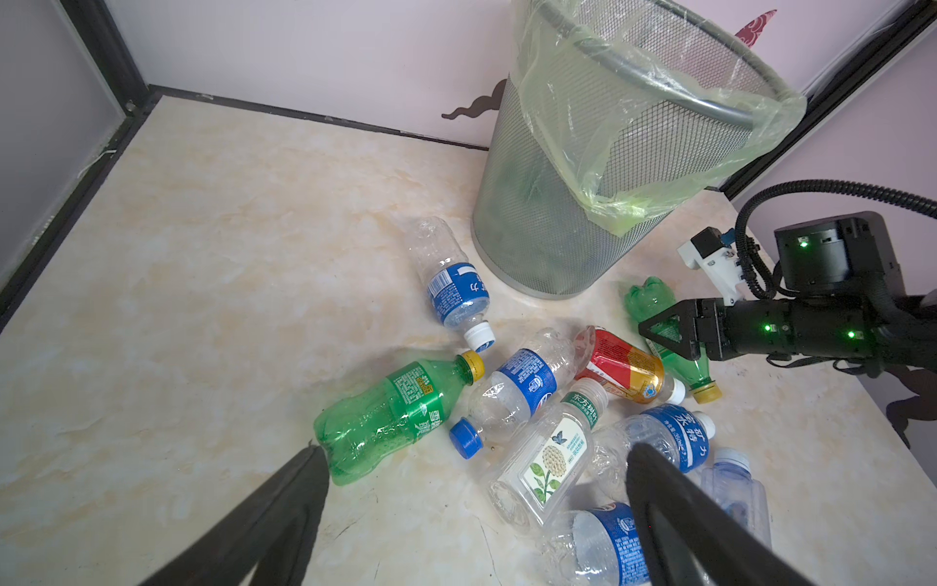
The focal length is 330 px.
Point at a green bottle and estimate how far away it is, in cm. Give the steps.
Position in the image: (376, 422)
Opposite edges: (385, 378), (417, 439)
Apparent size = √((417 - 385)² + (439 - 378)²) = 69 px
True size ≈ 5.7 cm
Distance from the camera = focal length · true size / apparent size = 330 · 5.7 / 69 = 27.3 cm
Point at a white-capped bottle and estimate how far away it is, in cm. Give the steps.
Position in the image: (450, 277)
Opposite edges: (429, 296), (477, 272)
Apparent size = √((477 - 429)² + (296 - 272)²) = 54 px
True size ≈ 5.9 cm
Distance from the camera = focal length · true size / apparent size = 330 · 5.9 / 54 = 36.1 cm
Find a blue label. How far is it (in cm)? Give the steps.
Position in the image: (525, 369)
Opposite edges: (518, 387), (548, 365)
Apparent size = √((548 - 518)² + (387 - 365)²) = 37 px
True size ≈ 3.8 cm
Distance from the camera = focal length · true size / apparent size = 330 · 3.8 / 37 = 33.9 cm
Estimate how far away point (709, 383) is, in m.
0.407
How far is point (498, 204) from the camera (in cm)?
39.9
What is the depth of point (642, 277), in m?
0.542
